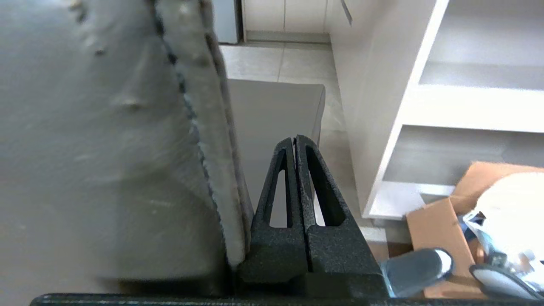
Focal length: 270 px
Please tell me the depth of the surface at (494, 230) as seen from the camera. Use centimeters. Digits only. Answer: 57.5
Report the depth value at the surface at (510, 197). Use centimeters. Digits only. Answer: 58.6
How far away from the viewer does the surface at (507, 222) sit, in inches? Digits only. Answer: 22.9
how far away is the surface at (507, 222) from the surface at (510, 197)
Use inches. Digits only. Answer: 2.1
